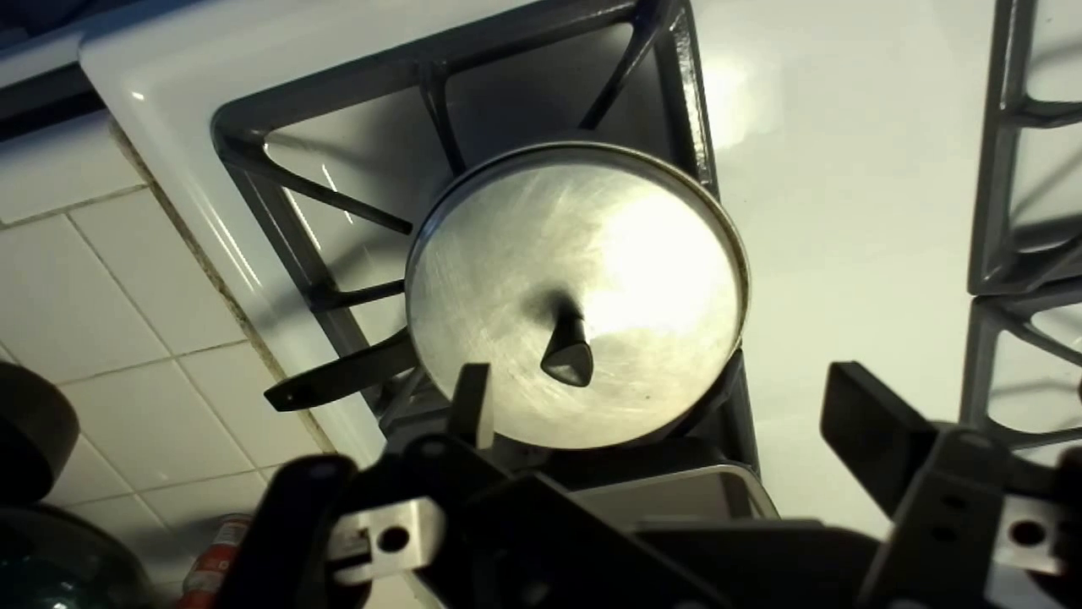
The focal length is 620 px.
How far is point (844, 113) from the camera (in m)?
0.329
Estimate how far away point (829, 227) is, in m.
0.365
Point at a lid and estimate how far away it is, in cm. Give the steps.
Pixel: (507, 246)
Edge pixels: (444, 199), (709, 386)
Apparent span = sqrt((709 - 444)^2 + (386 - 199)^2) = 324 px
True span ≈ 15.3 cm
Depth = focal length * true span / apparent span = 620 * 15.3 / 324 = 29.3 cm
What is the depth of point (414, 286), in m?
0.283
